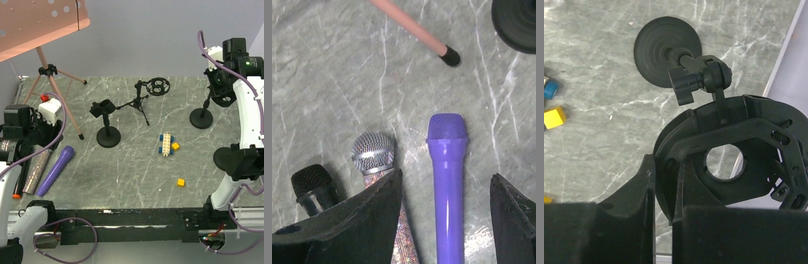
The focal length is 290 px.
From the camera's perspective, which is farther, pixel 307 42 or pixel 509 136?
pixel 307 42

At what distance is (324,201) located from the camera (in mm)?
371

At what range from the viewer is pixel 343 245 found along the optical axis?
76 mm

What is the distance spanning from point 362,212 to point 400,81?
313 mm

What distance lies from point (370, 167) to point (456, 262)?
0.502ft

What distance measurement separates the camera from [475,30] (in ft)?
1.208

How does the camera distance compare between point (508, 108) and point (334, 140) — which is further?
point (334, 140)

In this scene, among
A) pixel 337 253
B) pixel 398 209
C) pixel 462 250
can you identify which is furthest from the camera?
pixel 462 250

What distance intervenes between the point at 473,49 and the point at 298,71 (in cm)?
23.9

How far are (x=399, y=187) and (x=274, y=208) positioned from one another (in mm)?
339

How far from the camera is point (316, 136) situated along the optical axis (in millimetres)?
421

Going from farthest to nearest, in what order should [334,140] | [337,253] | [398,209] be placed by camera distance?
[334,140], [398,209], [337,253]

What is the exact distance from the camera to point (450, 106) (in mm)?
373

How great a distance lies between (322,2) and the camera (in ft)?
1.396

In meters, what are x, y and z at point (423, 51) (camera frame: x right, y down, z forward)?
(0.027, -0.105, 0.385)

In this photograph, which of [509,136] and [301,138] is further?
[301,138]

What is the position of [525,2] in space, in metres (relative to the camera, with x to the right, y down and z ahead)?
(0.145, -0.157, 0.335)

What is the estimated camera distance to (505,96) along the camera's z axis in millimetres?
355

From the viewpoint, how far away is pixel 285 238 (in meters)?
0.069

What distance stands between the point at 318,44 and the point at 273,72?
2.91 inches

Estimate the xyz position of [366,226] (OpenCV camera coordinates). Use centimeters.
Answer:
(-1.1, 2.9, 9.3)

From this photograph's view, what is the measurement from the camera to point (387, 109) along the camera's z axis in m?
0.396

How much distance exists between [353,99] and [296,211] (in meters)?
0.171
